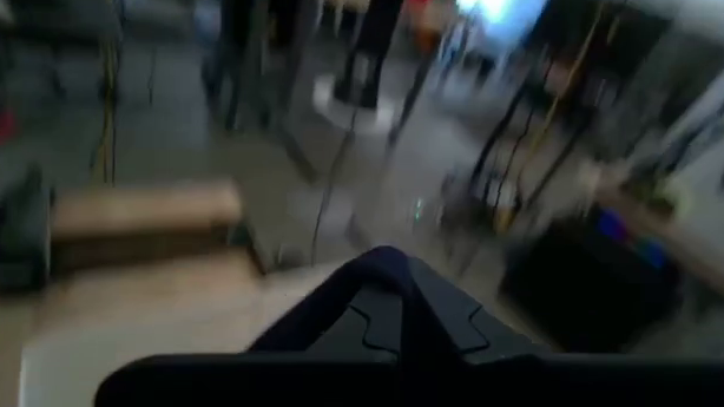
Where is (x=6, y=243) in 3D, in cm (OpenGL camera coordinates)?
(-46.4, -5.2, -49.8)

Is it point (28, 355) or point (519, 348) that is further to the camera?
point (28, 355)

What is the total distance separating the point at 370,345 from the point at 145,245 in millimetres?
676

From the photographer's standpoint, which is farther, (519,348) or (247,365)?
(519,348)

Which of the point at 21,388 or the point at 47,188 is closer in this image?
the point at 21,388

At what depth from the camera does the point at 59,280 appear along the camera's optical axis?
0.53 m

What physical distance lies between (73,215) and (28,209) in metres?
0.06

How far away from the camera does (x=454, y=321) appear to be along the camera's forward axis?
0.07 m

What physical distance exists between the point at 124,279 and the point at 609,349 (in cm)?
208.3

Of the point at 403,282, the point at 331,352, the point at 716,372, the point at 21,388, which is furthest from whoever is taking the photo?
the point at 21,388

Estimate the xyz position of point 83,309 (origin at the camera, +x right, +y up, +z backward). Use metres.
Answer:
(-0.376, -0.143, -0.512)

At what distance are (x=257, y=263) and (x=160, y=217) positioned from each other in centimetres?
19.5

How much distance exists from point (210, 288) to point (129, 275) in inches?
4.67

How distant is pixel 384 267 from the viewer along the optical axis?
9.4 cm

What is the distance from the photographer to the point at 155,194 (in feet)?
2.40

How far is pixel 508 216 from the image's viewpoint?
105.01 inches

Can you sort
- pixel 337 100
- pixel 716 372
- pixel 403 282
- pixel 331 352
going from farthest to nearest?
pixel 337 100 → pixel 403 282 → pixel 331 352 → pixel 716 372

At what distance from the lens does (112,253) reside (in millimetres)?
596

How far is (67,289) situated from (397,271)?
0.61 m

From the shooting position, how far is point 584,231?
190.9 cm

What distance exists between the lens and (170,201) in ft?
2.40

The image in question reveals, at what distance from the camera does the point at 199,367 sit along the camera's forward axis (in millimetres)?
35

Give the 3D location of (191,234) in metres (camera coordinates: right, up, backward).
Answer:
(-0.304, -0.055, -0.682)
